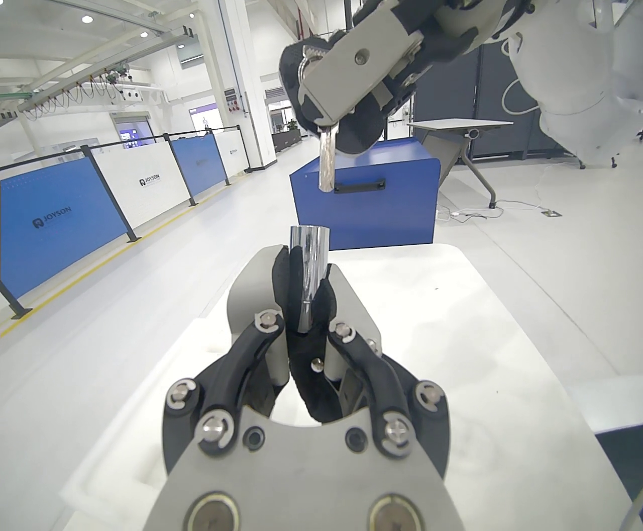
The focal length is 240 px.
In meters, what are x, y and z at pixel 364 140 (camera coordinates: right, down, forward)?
(0.031, -0.069, 0.128)

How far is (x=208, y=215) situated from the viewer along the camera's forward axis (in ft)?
11.354

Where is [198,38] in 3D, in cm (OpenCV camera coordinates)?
(-209.2, -442.7, 430.8)

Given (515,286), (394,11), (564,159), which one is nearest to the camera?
(394,11)

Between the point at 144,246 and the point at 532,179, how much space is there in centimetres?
469.1

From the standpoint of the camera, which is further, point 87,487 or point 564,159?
point 564,159

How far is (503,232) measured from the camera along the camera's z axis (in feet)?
5.958

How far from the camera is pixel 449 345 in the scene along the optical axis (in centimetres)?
37.3

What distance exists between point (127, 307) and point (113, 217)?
69.95 inches

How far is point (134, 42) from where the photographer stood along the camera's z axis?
4.469 metres

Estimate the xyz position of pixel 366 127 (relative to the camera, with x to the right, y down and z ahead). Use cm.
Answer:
(3.1, -7.5, 12.6)

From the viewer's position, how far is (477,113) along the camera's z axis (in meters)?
3.248

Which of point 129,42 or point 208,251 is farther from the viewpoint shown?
point 129,42

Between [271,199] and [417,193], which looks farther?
[271,199]

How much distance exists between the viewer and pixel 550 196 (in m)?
2.209

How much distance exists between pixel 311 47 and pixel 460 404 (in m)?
0.382

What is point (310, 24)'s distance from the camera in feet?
18.412

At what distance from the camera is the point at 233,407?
65 mm

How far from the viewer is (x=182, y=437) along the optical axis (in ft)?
0.197

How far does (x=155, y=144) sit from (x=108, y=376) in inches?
138.05

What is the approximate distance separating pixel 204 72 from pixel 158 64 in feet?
3.816

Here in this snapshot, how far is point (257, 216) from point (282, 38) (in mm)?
5759

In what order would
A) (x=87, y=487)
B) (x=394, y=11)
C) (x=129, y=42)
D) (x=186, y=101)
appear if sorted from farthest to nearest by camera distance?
(x=186, y=101) > (x=129, y=42) > (x=87, y=487) > (x=394, y=11)
